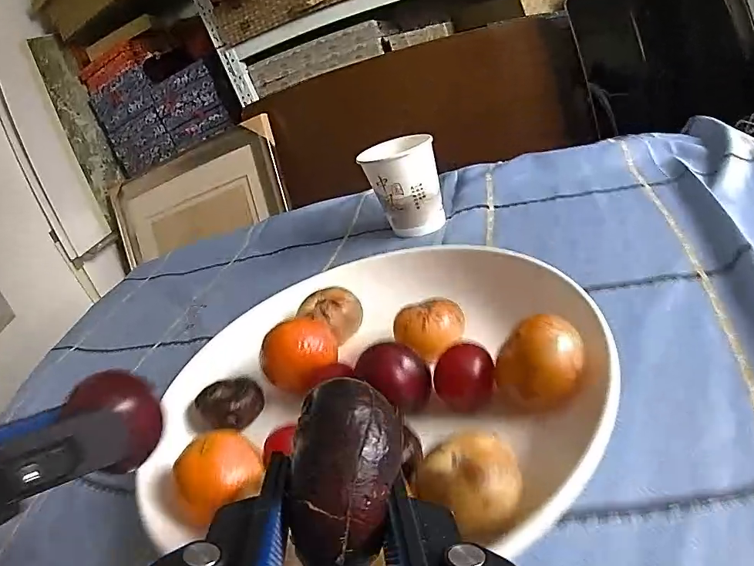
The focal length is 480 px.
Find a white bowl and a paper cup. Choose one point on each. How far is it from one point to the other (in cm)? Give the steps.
White bowl: at (496, 284), depth ≈ 28.3 cm
Paper cup: at (398, 166), depth ≈ 39.4 cm
Offset in the image plane ≈ 12.7 cm
Depth offset = 39.4 - 28.3 = 11.1 cm
Straight-line distance = √(offset in the image plane² + depth offset²) = √(12.7² + 11.1²) = 16.9 cm
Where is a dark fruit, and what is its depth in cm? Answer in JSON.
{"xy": [120, 392], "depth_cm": 15.4}
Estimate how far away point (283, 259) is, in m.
0.513
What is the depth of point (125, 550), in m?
0.242
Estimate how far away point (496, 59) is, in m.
0.975
